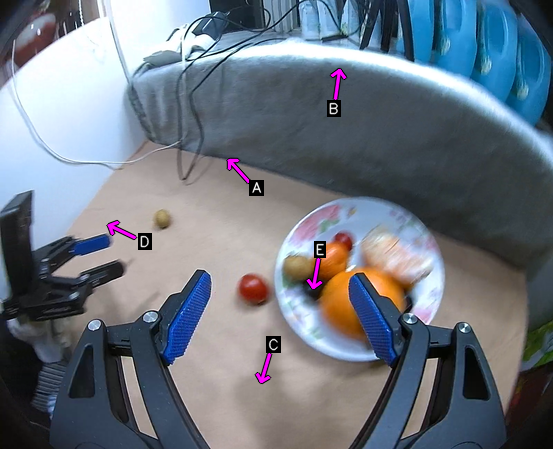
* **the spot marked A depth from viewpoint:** 36.3 cm.
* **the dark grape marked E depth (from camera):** 18.9 cm.
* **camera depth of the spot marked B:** 16.4 cm.
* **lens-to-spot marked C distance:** 16.0 cm.
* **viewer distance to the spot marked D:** 30.0 cm.
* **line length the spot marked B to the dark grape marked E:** 21.0 cm.
